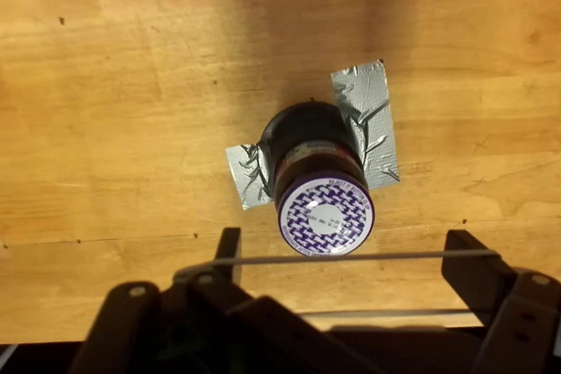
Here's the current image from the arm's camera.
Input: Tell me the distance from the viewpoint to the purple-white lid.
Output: 25 centimeters
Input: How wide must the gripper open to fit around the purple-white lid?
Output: 6 centimeters
